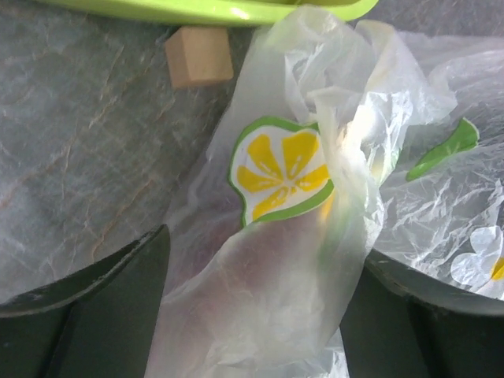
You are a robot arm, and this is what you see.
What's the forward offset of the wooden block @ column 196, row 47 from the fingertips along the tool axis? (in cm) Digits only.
11.0

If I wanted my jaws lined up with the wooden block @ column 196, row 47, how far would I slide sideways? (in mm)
left by 30

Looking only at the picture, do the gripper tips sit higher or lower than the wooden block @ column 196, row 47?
lower

